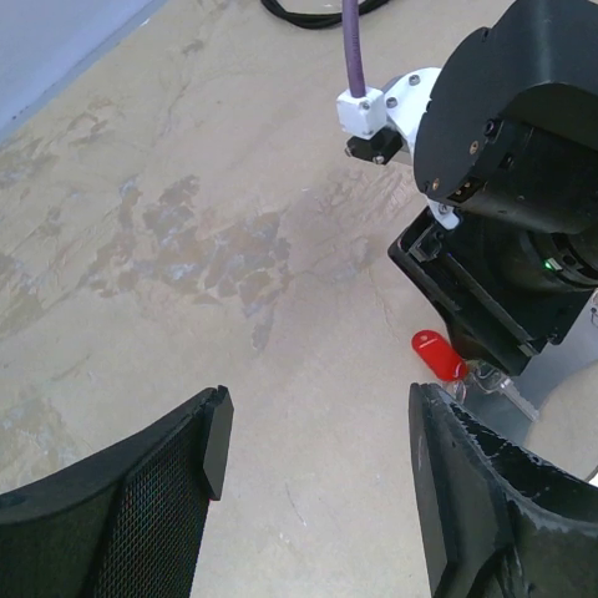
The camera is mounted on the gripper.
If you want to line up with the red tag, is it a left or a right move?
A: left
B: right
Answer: B: right
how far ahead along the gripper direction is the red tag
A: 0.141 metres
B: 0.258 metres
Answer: A: 0.141 metres
